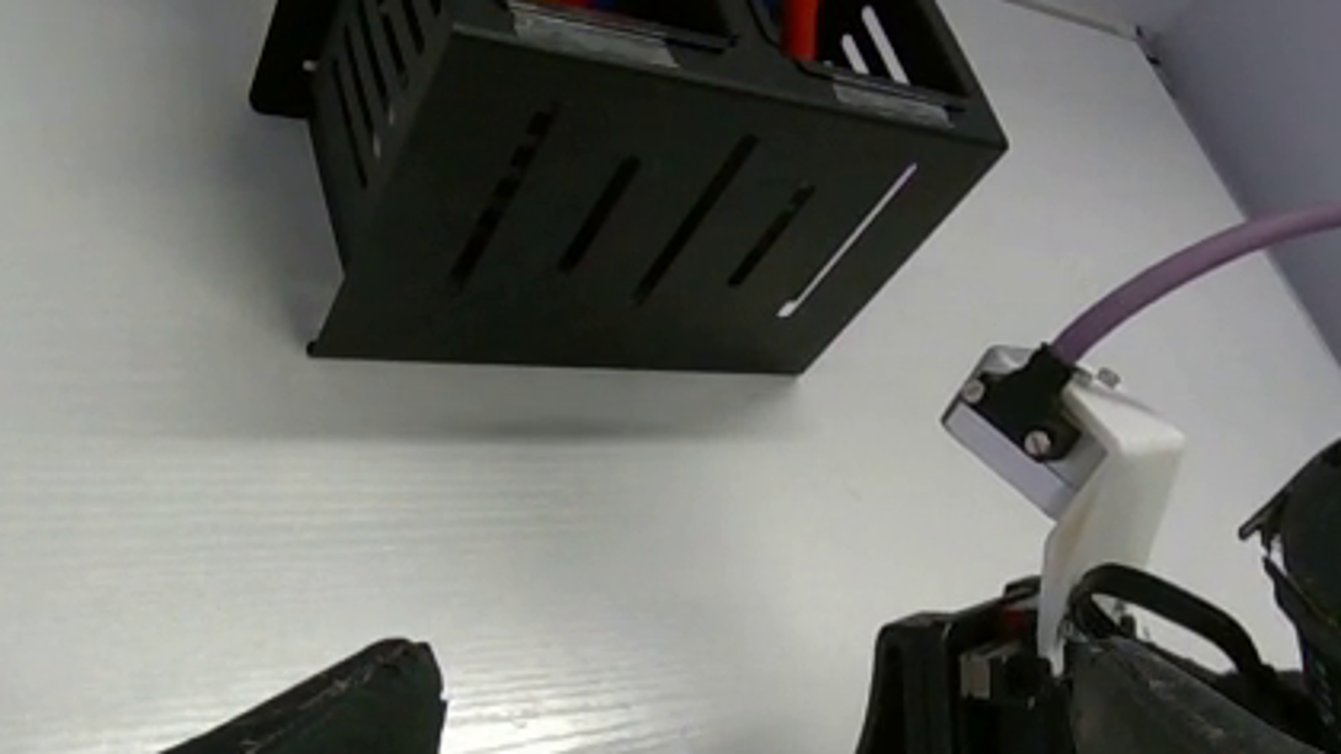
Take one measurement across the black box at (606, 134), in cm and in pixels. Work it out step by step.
Physical span ~ 21.4 cm
Edges: (271, 22), (919, 239)
Apparent span = sqrt((919 - 271)**2 + (239 - 22)**2) = 683 px
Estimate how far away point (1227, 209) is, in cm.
79.1
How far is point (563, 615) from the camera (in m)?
0.37
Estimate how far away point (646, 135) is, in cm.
33.4
